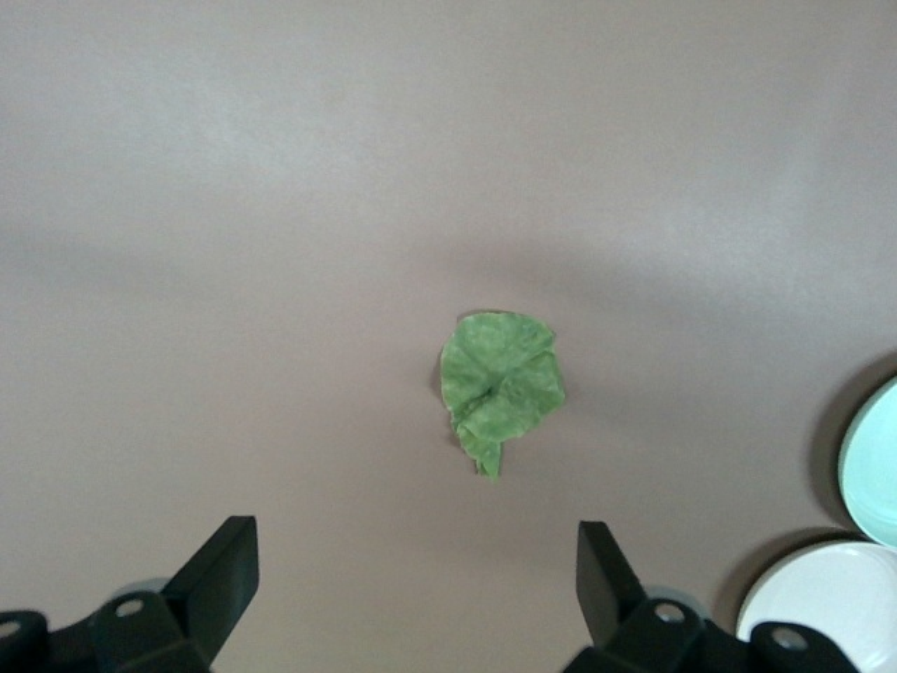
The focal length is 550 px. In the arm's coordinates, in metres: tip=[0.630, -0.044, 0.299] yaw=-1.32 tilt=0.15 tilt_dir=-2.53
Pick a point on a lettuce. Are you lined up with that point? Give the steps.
Lettuce: at (499, 386)
Going straight down, the gripper lands at: (421, 336)
Error right in the image: about 0.065 m
Error up in the image: about -0.044 m
Image right, in the arm's axes = (cos(yaw), sin(yaw)) = (cos(-1.32), sin(-1.32)) = (0.248, -0.969)
Image up, in the arm's axes = (-sin(yaw), cos(yaw)) = (0.969, 0.248)
Move = error right * image right + error up * image up = 0.065 * (0.248, -0.969) + (-0.044) * (0.969, 0.248) = (-0.027, -0.074) m
Target = tip + move = (0.630, -0.044) + (-0.027, -0.074) = (0.603, -0.118) m
Distance to move = sqrt((-0.027)^2 + (-0.074)^2) = 0.079 m
Lined up (within 0.02 m)? 0.079 >= 0.02, so no
